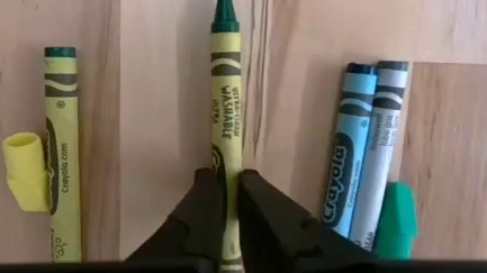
Splitting the image with a vertical line between the yellow crayon at (62, 146) and the green-tipped crayon at (225, 79), is the green-tipped crayon at (225, 79) in the right or left part?
right
If you crop this photo from the bottom edge upward, is the green-tipped crayon at (225, 79) the last of the two to be cut away, compared with the yellow crayon at (62, 146)?
yes
A point further along the ray from the green-tipped crayon at (225, 79) past the yellow crayon at (62, 146) lies on which side of the yellow crayon at (62, 146), left or right?
left
